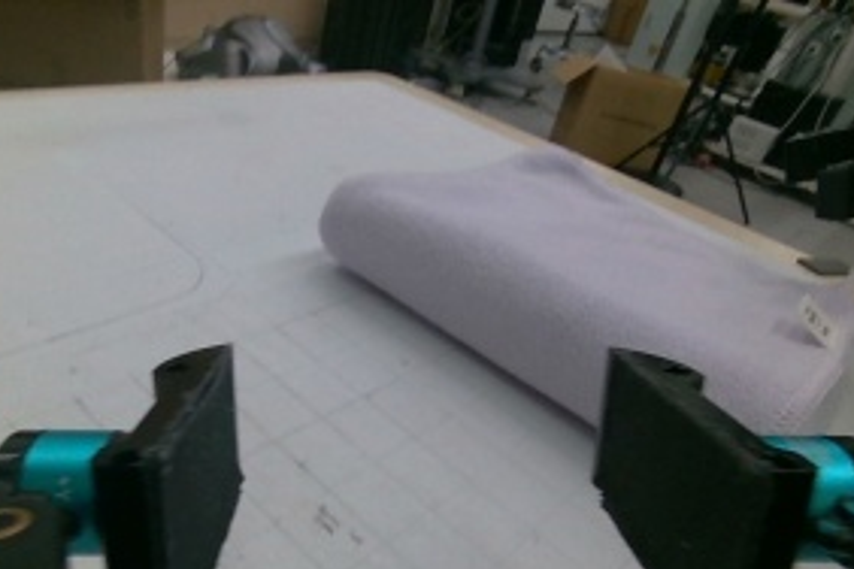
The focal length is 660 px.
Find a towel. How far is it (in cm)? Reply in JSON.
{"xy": [573, 279], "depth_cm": 22.9}
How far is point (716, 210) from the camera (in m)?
2.450
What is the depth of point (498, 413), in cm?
23.5
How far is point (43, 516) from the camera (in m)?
0.065
